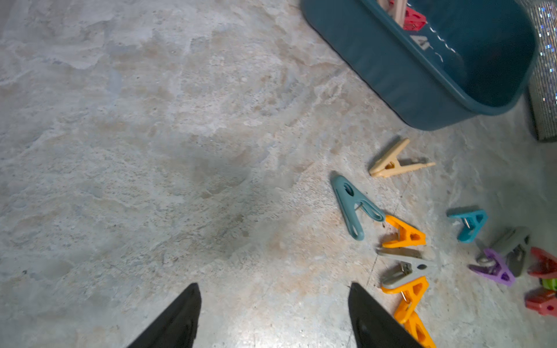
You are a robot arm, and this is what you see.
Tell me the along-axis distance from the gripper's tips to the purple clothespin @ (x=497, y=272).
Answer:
76mm.
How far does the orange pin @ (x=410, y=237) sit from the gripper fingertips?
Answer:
175mm.
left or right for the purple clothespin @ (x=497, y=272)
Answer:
Right.
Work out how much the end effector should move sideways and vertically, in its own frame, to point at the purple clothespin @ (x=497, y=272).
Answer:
Right 232mm; down 86mm.
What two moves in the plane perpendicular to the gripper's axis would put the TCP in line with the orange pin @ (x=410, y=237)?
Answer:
Right 140mm; down 55mm.
